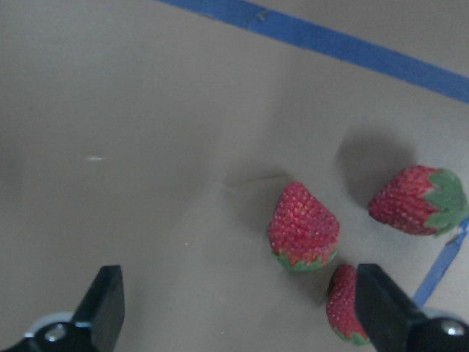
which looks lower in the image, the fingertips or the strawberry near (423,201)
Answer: the fingertips
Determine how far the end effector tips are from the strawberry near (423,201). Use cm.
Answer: 8.3
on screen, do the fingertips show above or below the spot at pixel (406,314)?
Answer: above
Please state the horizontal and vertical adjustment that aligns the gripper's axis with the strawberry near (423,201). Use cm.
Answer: right: 7.7 and up: 2.9
